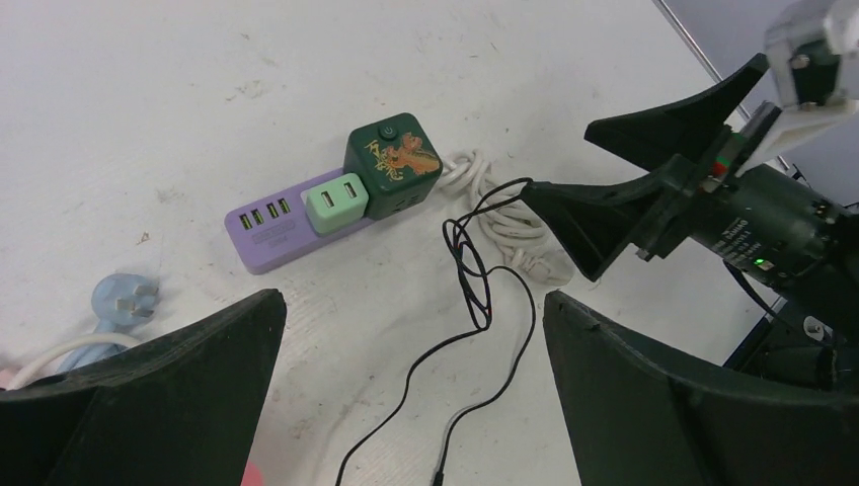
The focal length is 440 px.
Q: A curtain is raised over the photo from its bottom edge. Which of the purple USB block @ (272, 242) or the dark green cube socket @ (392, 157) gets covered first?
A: The purple USB block
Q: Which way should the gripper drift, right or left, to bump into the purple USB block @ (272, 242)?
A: Left
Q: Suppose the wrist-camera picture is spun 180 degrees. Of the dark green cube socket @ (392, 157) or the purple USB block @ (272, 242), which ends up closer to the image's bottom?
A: The dark green cube socket
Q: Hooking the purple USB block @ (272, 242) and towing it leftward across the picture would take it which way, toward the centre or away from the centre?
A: Away from the centre
